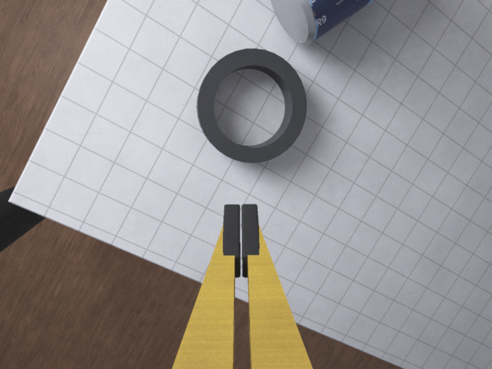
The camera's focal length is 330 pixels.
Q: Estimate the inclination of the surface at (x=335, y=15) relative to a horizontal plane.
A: 49 deg.
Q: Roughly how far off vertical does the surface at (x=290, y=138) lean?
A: 90 deg.
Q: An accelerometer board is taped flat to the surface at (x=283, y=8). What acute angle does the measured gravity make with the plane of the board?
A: 0 deg.
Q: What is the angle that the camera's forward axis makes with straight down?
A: 16 deg.
